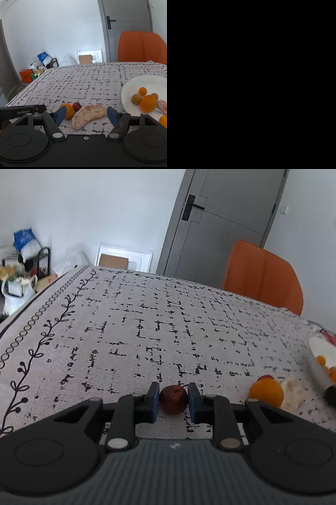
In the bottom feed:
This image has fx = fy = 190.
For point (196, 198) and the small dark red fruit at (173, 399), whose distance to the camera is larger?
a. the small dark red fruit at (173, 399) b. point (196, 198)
b
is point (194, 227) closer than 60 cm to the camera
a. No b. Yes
a
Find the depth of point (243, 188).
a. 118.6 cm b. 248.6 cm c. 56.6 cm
a
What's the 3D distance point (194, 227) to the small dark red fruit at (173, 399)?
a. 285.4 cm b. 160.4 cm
b
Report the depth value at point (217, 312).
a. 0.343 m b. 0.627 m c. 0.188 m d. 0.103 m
a
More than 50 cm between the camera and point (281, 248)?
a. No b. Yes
b
